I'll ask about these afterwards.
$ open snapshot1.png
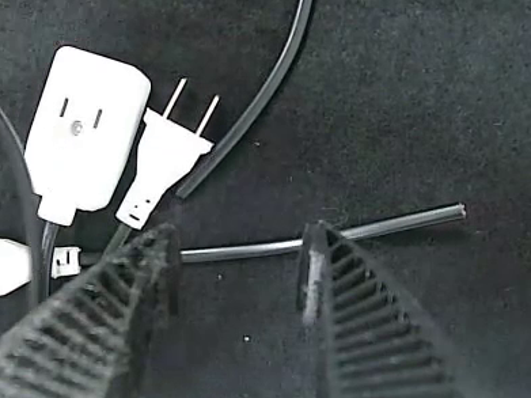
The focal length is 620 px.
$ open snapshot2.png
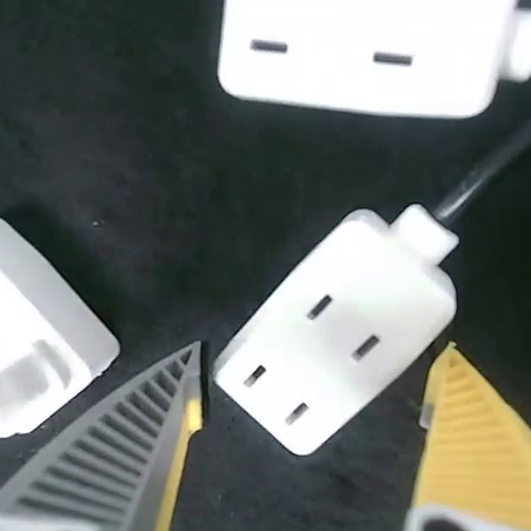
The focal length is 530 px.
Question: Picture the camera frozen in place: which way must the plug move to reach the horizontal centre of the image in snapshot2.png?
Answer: left

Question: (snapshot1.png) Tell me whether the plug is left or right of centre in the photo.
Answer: left

